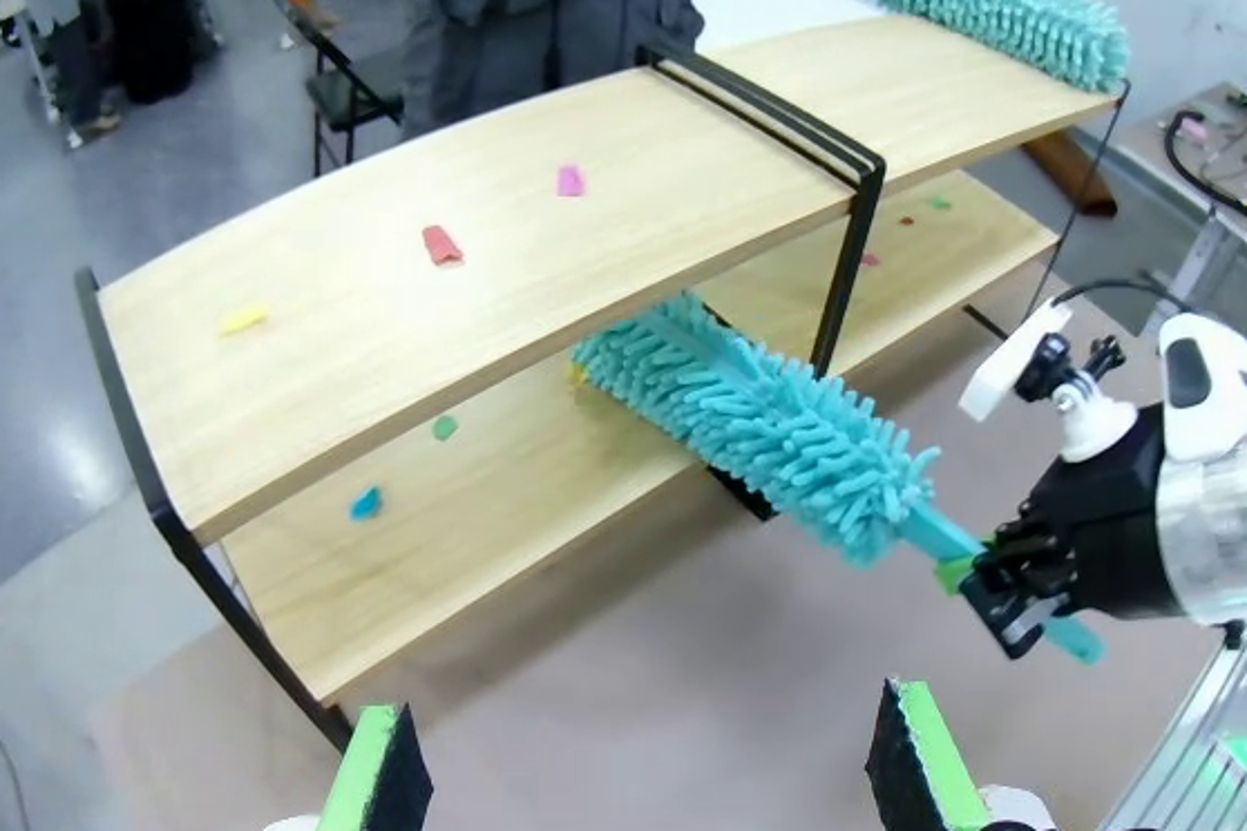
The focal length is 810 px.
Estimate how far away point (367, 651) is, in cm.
45.5
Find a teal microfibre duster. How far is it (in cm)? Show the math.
Position in the image: (796, 436)
Edge pixels: (753, 488), (828, 377)
Size in pixels = sqrt((828 - 753)^2 + (488 - 377)^2) = 134 px
Actual size ≈ 8.1 cm
Distance = focal length * actual size / size in pixels = 810 * 8.1 / 134 = 49.0 cm
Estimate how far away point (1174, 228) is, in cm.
271.1
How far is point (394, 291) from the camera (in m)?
0.37
